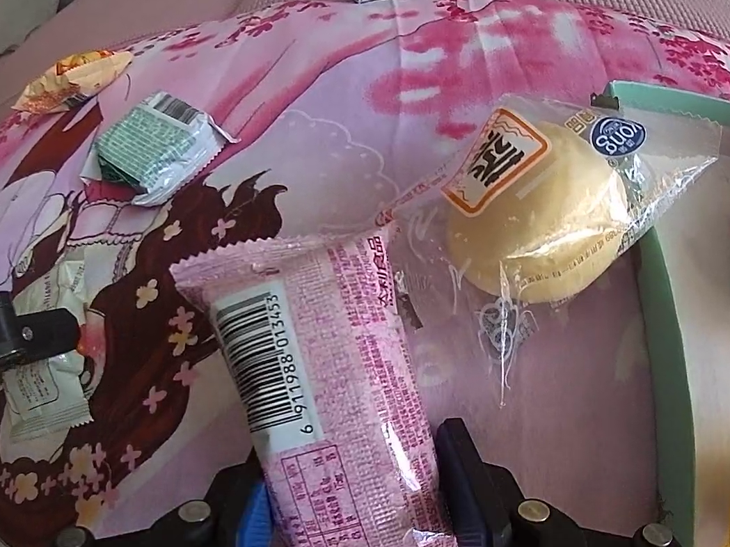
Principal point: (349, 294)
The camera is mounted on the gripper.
[request] Write the position of the barcode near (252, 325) relative to the camera as x, y, z, in millimetres, using the axes x forward, y left, z up.
[reply] (99, 25, -2)
[request] What are the camera-frame x, y, z coordinates of the pink snack packet, in millimetres? The axes are x forward, y left, z up.
[reply] (98, 13, 1)
